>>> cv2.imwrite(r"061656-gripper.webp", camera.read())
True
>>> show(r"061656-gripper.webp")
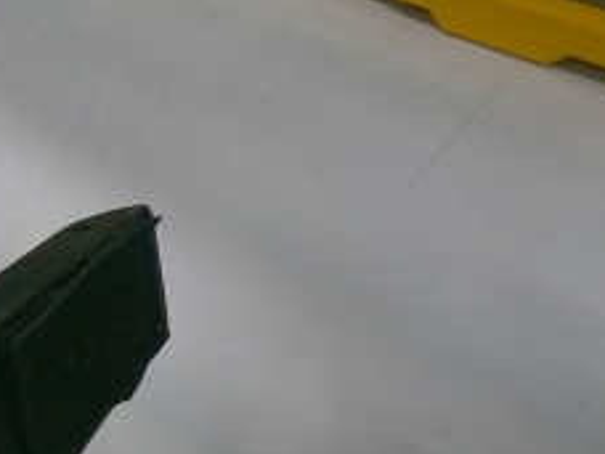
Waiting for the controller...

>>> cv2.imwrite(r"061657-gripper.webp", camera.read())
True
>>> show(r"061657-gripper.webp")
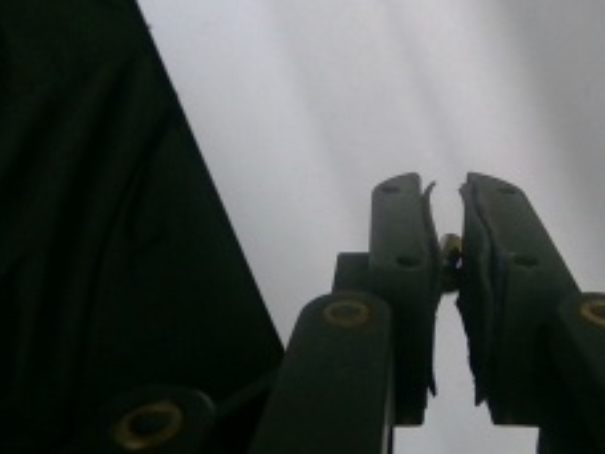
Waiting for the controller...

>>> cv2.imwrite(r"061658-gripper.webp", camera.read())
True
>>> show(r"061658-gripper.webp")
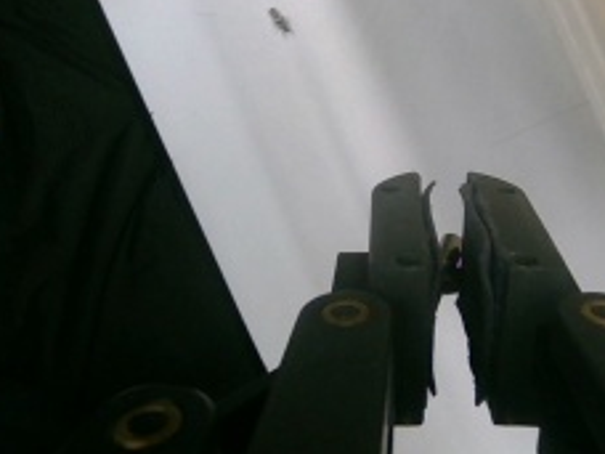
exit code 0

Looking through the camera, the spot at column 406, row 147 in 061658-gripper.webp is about 39.3 centimetres away.
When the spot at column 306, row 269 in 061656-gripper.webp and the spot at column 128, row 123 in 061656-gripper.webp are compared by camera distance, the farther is the spot at column 128, row 123 in 061656-gripper.webp.
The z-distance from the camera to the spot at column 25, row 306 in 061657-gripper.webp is 37.8 centimetres.
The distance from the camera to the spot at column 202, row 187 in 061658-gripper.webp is 42.8 centimetres.
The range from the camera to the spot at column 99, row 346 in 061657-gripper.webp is 38.8 centimetres.
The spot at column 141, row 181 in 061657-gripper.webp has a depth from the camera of 37.7 centimetres.
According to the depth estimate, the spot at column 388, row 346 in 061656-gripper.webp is 15.1 centimetres from the camera.
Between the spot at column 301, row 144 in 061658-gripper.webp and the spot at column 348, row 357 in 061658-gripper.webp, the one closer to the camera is the spot at column 348, row 357 in 061658-gripper.webp.
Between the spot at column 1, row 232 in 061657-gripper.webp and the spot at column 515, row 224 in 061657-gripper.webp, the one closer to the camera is the spot at column 515, row 224 in 061657-gripper.webp.
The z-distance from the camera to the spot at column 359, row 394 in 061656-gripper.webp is 14.4 centimetres.
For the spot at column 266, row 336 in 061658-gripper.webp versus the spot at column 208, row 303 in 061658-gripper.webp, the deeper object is the spot at column 208, row 303 in 061658-gripper.webp.
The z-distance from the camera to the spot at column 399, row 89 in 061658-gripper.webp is 39.2 centimetres.
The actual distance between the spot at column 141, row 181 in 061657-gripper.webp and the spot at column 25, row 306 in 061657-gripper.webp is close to 10.1 centimetres.
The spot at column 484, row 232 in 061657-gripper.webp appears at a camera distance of 9.2 centimetres.
